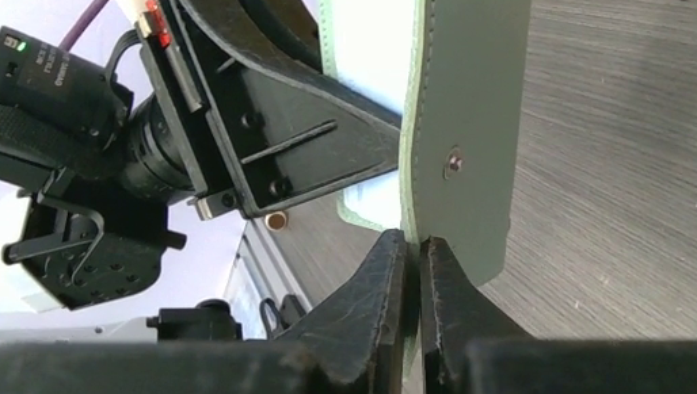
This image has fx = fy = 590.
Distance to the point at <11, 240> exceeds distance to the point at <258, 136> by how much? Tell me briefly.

Estimated 9.8 centimeters.

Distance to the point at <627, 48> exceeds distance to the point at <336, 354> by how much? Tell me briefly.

Estimated 23.2 centimeters.

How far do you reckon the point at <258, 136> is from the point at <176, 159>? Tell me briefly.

5.7 centimeters or so.

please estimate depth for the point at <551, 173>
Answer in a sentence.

Its depth is about 34.3 centimeters.

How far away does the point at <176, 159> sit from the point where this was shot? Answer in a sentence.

Its depth is about 28.6 centimeters.

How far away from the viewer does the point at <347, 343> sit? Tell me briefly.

Estimated at 8.0 centimeters.

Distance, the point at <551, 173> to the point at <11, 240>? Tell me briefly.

Estimated: 30.8 centimeters.

